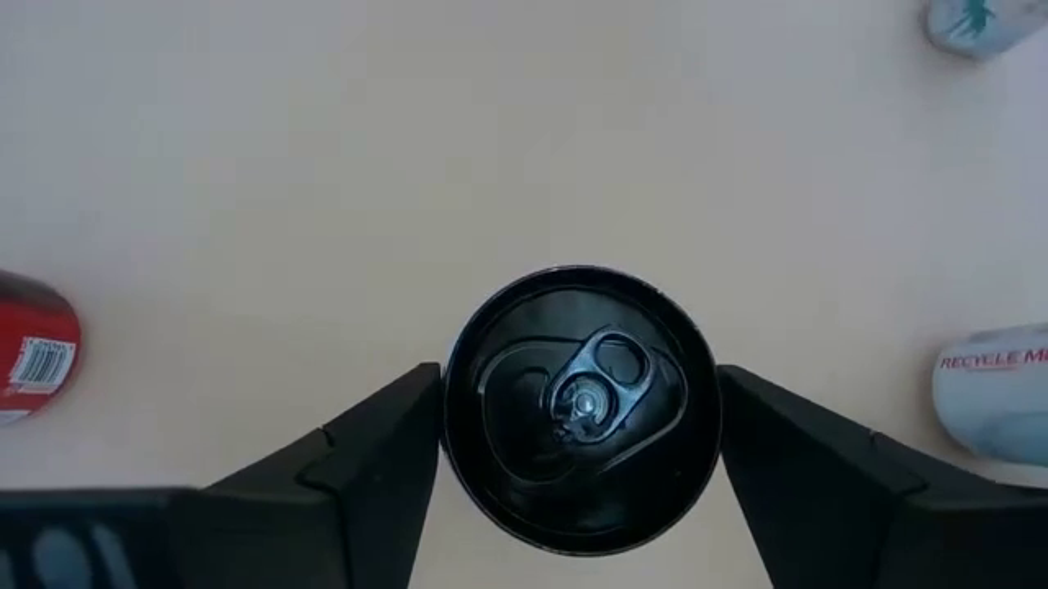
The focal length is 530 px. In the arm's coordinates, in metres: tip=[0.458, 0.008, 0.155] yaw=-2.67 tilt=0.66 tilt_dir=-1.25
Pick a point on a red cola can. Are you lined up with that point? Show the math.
Red cola can: pixel (41, 349)
Spot straight below the gripper: (580, 386)
Gap right in the image ≈ -0.191 m
Gap up in the image ≈ 0.024 m
Image right, in the arm's axes = (cos(yaw), sin(yaw)) = (cos(-2.67), sin(-2.67)) = (-0.891, -0.454)
Image up, in the arm's axes = (-sin(yaw), cos(yaw)) = (0.454, -0.891)
Move = gap right · image right + gap up · image up = -0.191 · (-0.891, -0.454) + 0.024 · (0.454, -0.891) = (0.181, 0.065) m
Goal = tip + move = (0.458, 0.008) + (0.181, 0.065) = (0.639, 0.073) m
Length of the move = √(0.181² + 0.065²) = 0.192 m
Lined up (within 0.02 m)? 0.192 ≥ 0.02, so no
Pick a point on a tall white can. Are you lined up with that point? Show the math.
Tall white can: pixel (991, 368)
Spot straight below the gripper: (580, 386)
Gap right in the image ≈ 0.220 m
Gap up in the image ≈ 0.026 m
Image right, in the arm's axes = (cos(yaw), sin(yaw)) = (cos(-2.67), sin(-2.67)) = (-0.891, -0.454)
Image up, in the arm's axes = (-sin(yaw), cos(yaw)) = (0.454, -0.891)
Move = gap right · image right + gap up · image up = 0.220 · (-0.891, -0.454) + 0.026 · (0.454, -0.891) = (-0.184, -0.123) m
Goal = tip + move = (0.458, 0.008) + (-0.184, -0.123) = (0.274, -0.115) m
Length of the move = √((-0.184)² + (-0.123)²) = 0.221 m
Lined up (within 0.02 m)? 0.221 ≥ 0.02, so no
